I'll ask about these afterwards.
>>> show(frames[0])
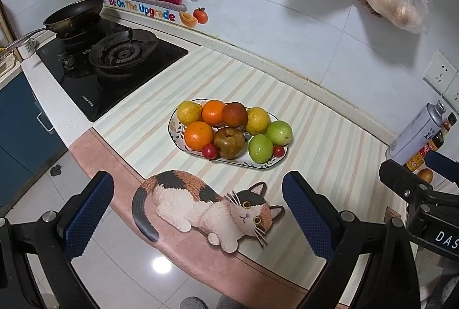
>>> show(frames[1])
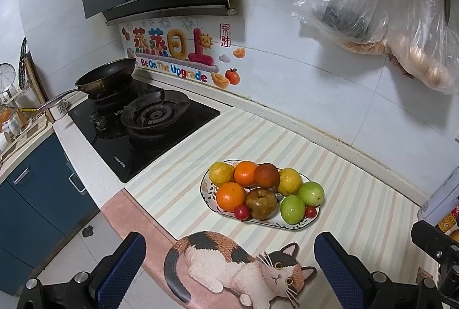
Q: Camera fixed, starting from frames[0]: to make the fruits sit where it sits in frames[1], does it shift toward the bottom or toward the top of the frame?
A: toward the bottom
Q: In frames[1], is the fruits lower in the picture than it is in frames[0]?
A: yes
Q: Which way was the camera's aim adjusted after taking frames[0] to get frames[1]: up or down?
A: up
